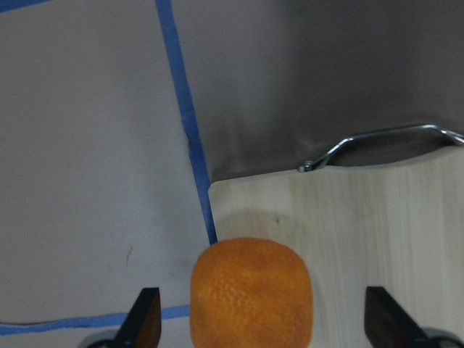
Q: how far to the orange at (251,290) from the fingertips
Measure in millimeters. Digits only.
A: 5
